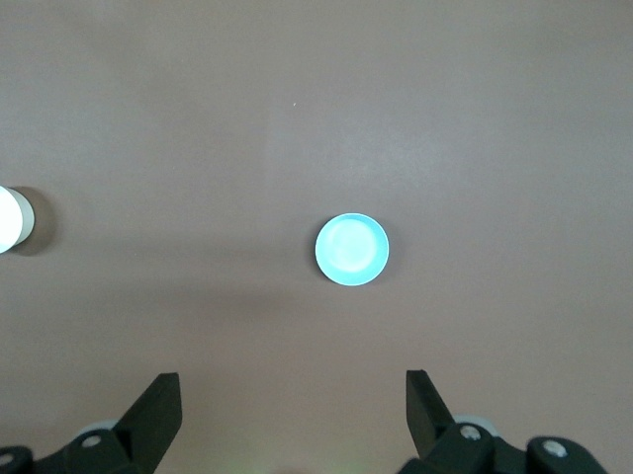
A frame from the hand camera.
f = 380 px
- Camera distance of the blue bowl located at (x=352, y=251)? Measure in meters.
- 0.664 meters
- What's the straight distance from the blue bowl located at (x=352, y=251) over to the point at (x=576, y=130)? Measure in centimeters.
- 43.4 centimeters
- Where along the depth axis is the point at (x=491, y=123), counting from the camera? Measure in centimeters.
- 64.5 centimeters
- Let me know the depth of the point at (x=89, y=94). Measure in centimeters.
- 63.6 centimeters
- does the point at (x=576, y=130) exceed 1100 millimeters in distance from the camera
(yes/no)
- no
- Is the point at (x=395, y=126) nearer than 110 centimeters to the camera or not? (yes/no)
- yes
